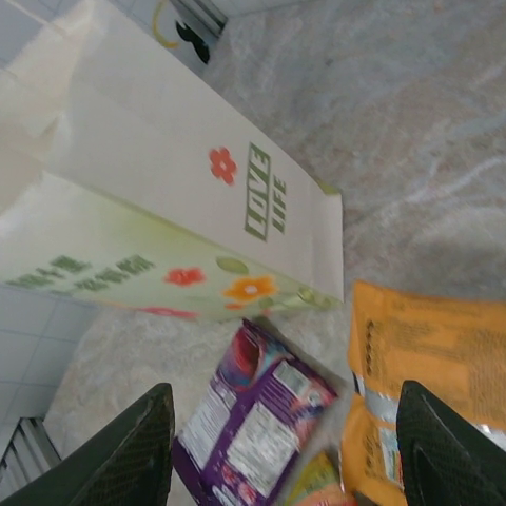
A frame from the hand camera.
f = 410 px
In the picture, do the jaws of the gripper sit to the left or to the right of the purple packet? right
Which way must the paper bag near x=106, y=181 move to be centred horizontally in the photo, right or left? right
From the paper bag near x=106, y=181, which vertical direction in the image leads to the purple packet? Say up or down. down
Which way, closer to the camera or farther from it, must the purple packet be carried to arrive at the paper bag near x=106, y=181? closer
